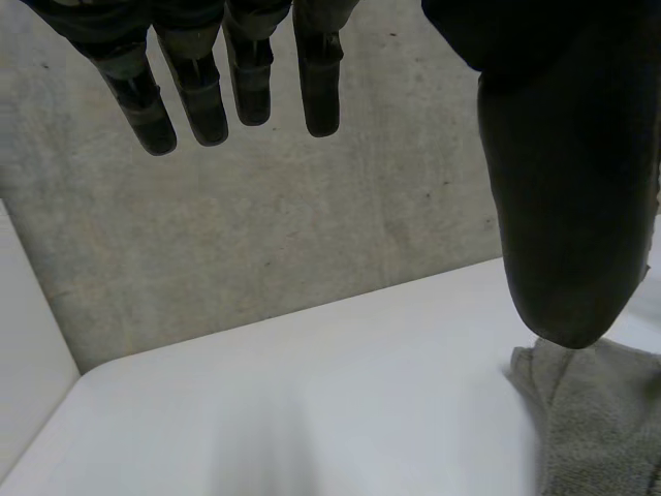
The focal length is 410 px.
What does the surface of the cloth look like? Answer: Fuzzy, looped texture
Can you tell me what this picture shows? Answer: A black robotic hand hovers over a white surface with a grey cloth at the right edge, and a mottled grey concrete-like surface lies beyond.
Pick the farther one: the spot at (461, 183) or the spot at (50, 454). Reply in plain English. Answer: Looking at the spot at (461, 183) and the spot at (50, 454), the one further back is the spot at (461, 183).
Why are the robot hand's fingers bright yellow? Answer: The robot hand's fingers are actually black, not bright yellow.
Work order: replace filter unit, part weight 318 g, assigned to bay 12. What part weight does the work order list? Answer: The work order lists a part weight of 318 g.
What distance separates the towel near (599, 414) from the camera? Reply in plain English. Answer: The z-distance from the camera to the towel near (599, 414) is 30.5cm.
